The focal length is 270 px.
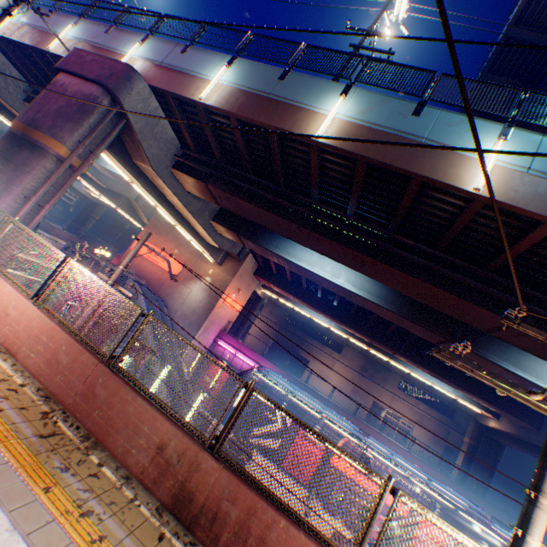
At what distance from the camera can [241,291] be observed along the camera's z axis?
2800 centimetres

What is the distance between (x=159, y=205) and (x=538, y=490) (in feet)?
60.6

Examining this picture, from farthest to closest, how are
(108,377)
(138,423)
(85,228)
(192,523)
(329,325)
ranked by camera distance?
(85,228), (329,325), (108,377), (138,423), (192,523)

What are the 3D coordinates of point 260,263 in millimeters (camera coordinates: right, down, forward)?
(-1420, -1053, 29312)

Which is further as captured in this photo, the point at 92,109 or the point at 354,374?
the point at 354,374

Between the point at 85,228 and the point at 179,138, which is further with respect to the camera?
the point at 85,228

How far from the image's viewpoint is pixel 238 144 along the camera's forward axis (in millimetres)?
11617

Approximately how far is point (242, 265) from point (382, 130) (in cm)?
1919

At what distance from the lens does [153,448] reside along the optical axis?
459 centimetres

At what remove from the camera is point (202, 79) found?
36.4 ft

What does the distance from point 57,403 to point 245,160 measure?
10785 mm

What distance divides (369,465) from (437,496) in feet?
14.9

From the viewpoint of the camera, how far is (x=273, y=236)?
18188mm

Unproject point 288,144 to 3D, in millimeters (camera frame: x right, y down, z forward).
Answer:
(568, -4883, 10383)

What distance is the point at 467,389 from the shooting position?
22.9 metres

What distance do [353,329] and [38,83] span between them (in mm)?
30670

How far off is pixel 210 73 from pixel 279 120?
162 inches

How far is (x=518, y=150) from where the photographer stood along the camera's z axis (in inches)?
303

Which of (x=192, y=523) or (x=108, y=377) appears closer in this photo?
(x=192, y=523)

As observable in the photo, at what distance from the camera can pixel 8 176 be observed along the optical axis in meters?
10.1

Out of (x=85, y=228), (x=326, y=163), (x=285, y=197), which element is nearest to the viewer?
(x=326, y=163)

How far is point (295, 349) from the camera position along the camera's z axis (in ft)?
154

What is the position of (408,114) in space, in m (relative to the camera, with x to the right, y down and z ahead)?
(4.31, -5.10, 8.75)
